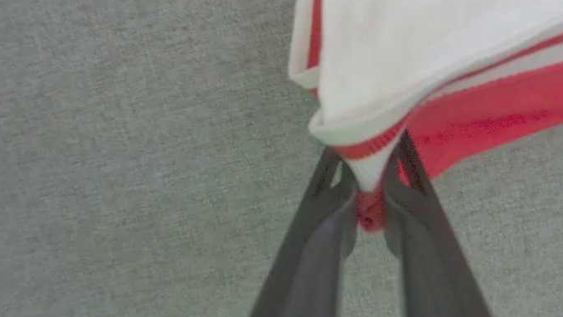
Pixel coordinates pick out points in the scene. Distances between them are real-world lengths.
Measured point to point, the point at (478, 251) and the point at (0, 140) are 6.8 inches apart.
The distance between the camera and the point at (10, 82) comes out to 5.9 inches.
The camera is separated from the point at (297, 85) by 5.2 inches.
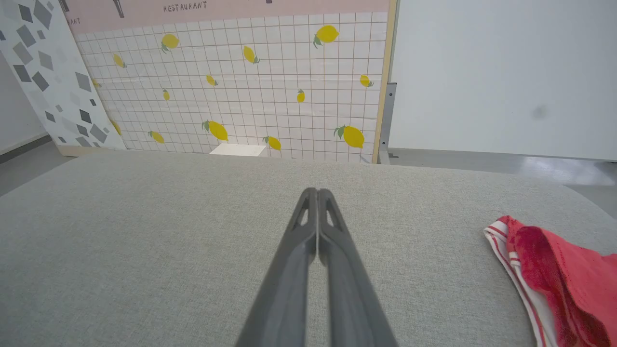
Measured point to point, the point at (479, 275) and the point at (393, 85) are 35.1 inches apart.
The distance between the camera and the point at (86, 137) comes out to 50.1 inches.
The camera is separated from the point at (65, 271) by 10.3 inches.
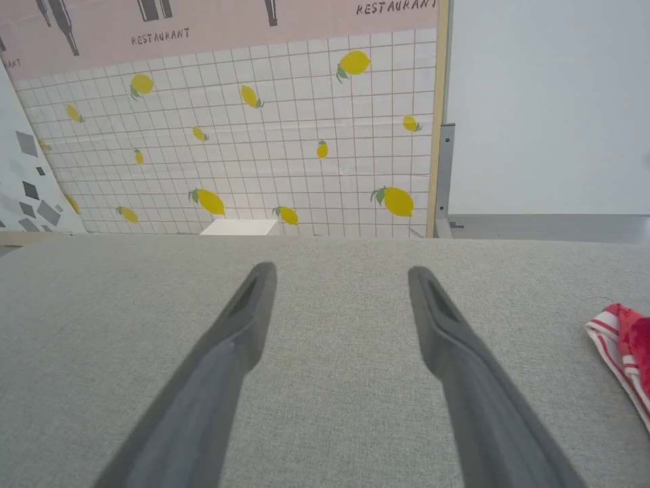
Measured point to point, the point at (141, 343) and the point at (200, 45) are 32.4 inches apart.
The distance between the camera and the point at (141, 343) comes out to 12.6 inches.
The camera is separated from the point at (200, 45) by 33.5 inches.
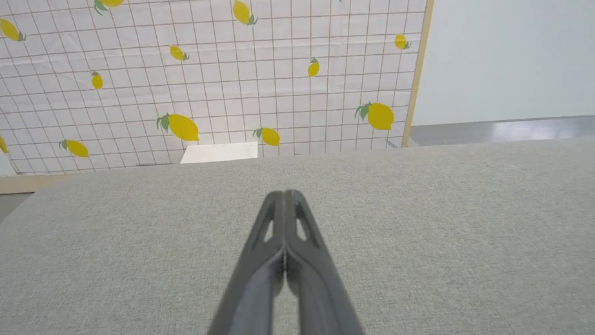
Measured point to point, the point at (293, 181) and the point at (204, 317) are 7.8 inches apart.
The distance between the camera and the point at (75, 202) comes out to 14.9 inches.
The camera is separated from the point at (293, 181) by 15.4 inches.
